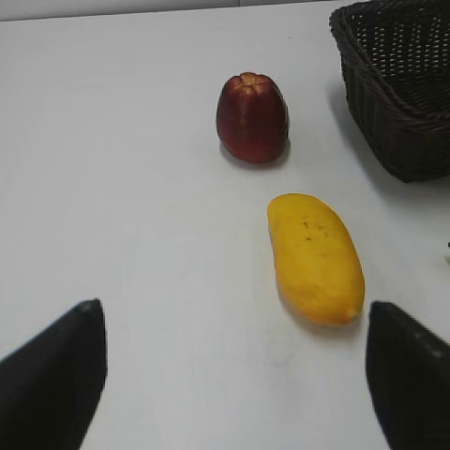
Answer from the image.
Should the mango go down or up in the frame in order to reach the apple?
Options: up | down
up

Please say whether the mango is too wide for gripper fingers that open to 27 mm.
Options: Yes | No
Yes

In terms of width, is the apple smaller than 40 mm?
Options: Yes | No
No

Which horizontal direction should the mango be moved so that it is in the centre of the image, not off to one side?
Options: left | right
left

